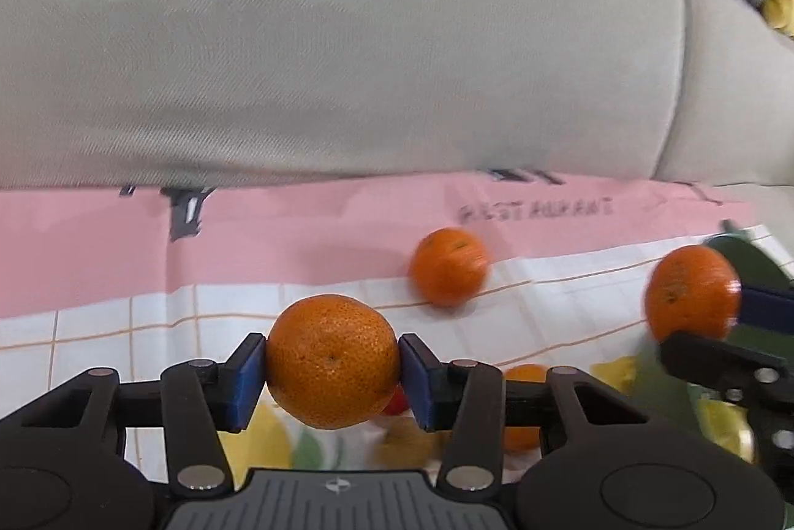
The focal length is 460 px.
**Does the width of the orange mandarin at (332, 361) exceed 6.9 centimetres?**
no

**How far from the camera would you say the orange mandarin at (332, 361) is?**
12.2 centimetres from the camera.

